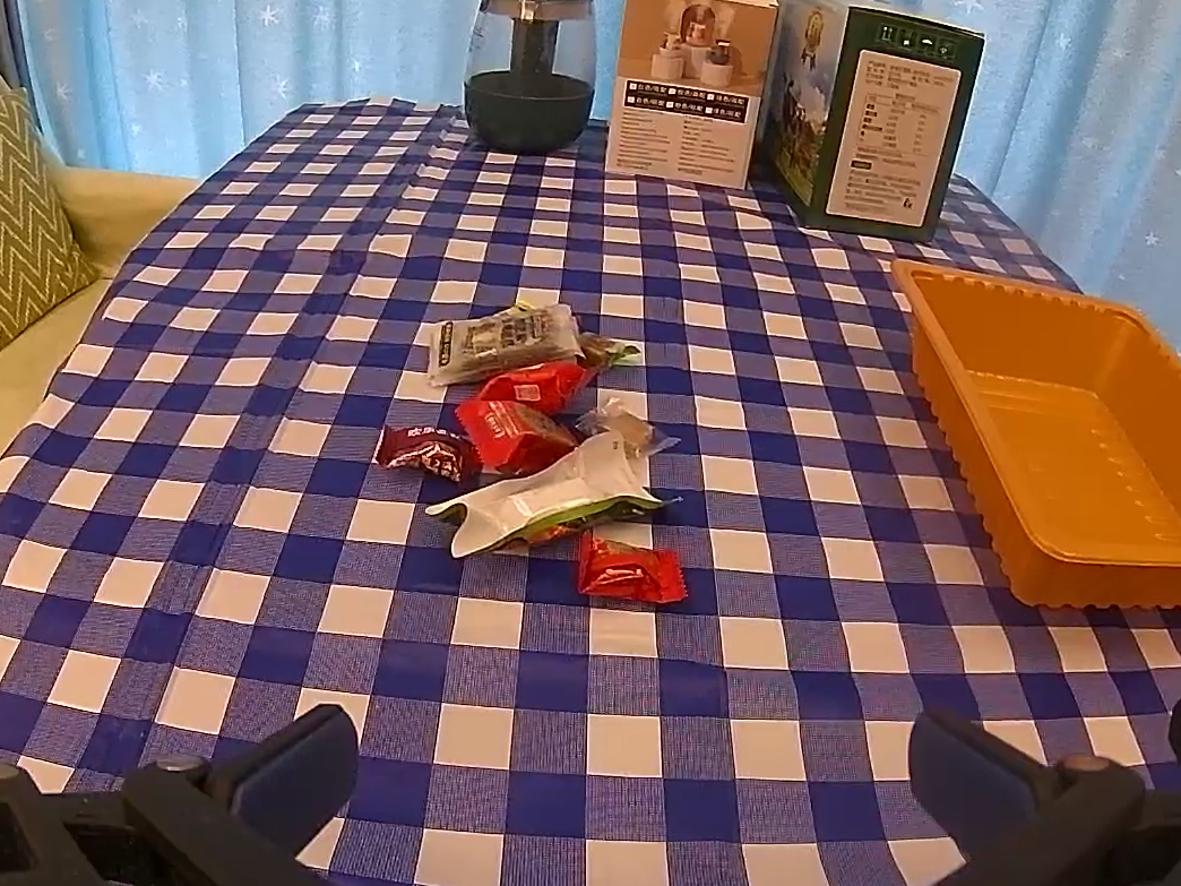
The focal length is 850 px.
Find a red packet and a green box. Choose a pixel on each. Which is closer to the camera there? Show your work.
Red packet: pixel (629, 569), depth ≈ 36.2 cm
Green box: pixel (865, 115), depth ≈ 63.8 cm
Compare the depths: 36.2 < 63.8
Closer to the camera: red packet
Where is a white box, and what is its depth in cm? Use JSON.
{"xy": [689, 78], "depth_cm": 69.3}
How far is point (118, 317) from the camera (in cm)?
47.8
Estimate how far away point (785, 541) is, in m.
0.412
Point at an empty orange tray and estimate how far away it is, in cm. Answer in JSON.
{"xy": [1096, 426], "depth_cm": 53.7}
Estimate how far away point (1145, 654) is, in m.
0.379
